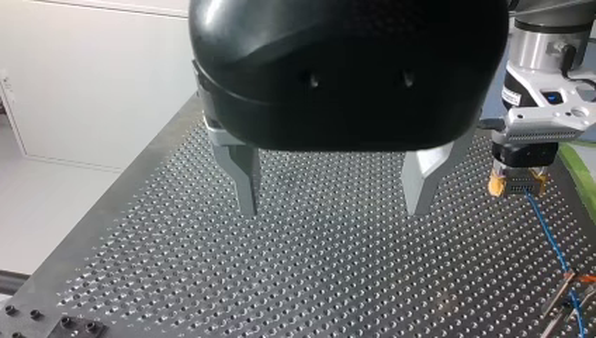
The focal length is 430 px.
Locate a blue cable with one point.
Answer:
(553, 240)

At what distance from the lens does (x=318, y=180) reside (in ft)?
2.476

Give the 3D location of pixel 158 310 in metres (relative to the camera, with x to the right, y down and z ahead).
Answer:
(-0.172, 0.152, 0.509)

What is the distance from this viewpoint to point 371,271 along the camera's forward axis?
58.8 cm

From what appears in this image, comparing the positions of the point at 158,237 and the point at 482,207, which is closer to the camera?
the point at 158,237

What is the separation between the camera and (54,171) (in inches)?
73.11

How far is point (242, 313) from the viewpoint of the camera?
515mm

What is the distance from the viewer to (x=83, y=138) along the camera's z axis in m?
1.751

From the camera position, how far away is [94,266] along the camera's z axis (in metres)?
0.556

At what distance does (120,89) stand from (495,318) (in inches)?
58.08

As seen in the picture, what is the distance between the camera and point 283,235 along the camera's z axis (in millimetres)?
632

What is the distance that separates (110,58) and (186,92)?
28.4 centimetres

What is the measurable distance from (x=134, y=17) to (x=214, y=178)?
0.941 meters

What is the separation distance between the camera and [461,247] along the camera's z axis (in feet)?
2.111

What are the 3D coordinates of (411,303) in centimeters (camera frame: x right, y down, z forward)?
(13.9, 15.5, 54.9)

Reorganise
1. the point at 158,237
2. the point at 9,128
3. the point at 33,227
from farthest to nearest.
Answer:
the point at 9,128 → the point at 33,227 → the point at 158,237

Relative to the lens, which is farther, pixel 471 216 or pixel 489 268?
pixel 471 216

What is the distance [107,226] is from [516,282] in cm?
58.2
